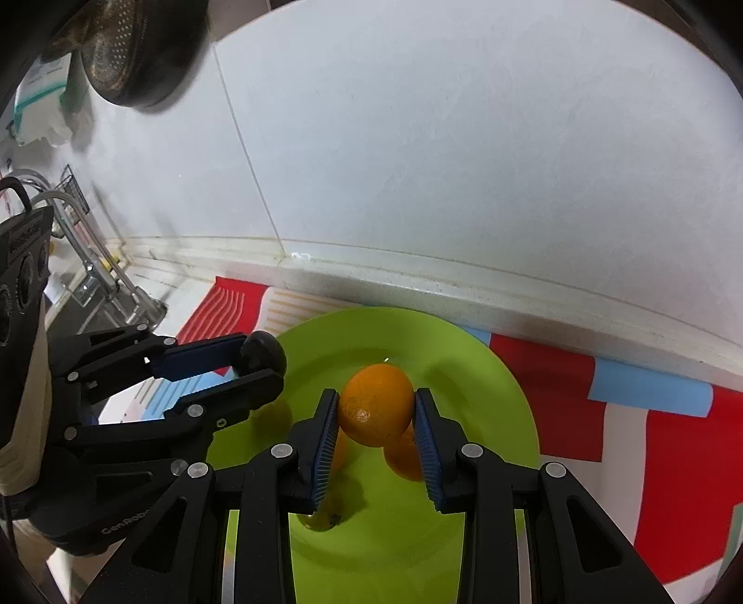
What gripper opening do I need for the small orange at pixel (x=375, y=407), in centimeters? It's about 2.9 centimeters across.
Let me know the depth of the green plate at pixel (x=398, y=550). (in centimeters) The camera is 12.5 centimeters from the green plate at pixel (x=398, y=550).
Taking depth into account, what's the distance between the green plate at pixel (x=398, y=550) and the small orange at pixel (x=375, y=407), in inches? That's roughly 4.1 inches.
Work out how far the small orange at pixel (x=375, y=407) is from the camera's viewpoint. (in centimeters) 10.1 centimeters or so.
